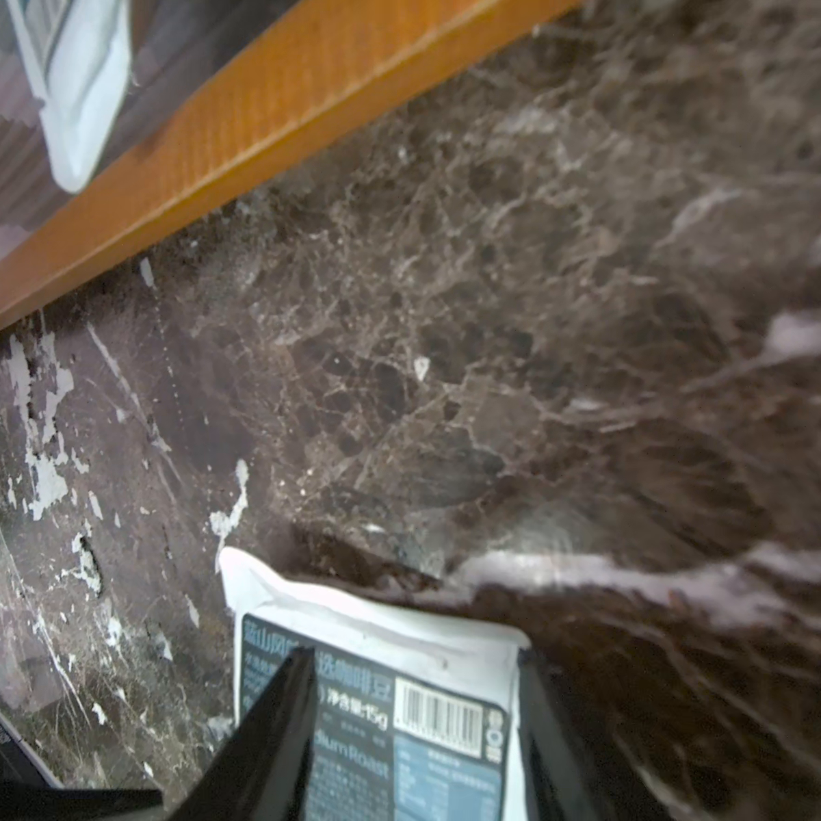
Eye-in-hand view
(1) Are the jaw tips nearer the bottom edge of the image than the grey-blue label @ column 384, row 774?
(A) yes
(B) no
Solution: B
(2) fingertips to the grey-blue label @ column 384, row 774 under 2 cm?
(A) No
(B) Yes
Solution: A
